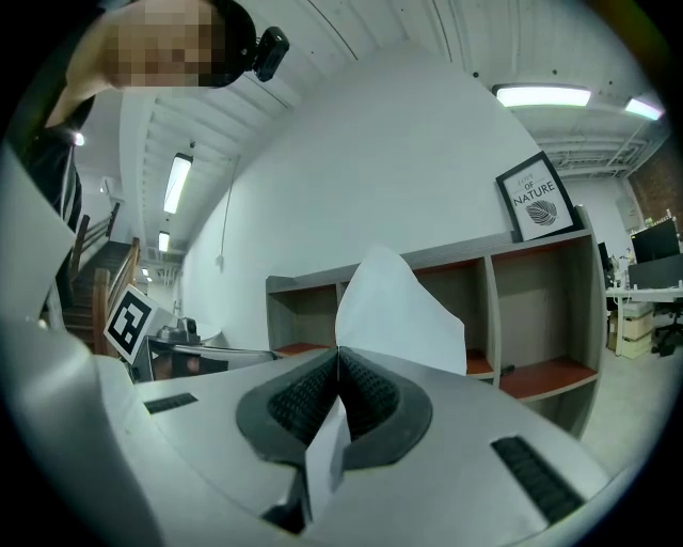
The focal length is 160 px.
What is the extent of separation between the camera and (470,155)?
0.341 m

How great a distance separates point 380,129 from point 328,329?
787mm

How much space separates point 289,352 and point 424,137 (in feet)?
2.811

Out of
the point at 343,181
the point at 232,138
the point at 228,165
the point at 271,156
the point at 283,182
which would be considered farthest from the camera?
the point at 228,165

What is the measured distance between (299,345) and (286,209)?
624 mm

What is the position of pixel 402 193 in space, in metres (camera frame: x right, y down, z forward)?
(0.180, -0.232, 0.448)

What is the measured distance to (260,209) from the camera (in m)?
0.896

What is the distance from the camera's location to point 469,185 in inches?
13.60

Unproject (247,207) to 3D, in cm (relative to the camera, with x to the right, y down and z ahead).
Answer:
(-69.8, -45.1, 102.1)

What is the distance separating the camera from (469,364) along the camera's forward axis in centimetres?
24.9

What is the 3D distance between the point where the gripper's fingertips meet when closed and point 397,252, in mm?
386

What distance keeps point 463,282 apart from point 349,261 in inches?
13.17

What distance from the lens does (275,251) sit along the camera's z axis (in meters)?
0.752

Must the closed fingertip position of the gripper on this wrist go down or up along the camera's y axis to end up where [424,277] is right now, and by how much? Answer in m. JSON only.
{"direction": "up", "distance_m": 0.034}

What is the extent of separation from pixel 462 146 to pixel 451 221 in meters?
0.262

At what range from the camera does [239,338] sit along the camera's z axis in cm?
91.0

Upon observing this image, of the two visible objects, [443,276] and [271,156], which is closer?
[443,276]

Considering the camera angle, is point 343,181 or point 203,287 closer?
point 343,181

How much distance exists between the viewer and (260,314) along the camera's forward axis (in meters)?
0.781

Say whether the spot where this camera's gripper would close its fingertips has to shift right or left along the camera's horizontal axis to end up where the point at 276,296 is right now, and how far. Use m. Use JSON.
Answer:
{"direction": "left", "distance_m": 0.239}

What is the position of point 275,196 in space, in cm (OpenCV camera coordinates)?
(-38.3, -41.9, 82.4)

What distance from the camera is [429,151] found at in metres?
0.408

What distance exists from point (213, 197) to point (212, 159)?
509 mm

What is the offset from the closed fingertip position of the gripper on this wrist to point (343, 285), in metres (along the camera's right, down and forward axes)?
(0.006, -0.016, 0.276)

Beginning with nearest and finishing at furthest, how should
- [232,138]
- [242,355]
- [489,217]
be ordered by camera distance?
[242,355] → [489,217] → [232,138]

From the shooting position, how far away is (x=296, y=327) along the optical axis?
610mm

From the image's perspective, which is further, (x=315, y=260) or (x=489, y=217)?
(x=315, y=260)
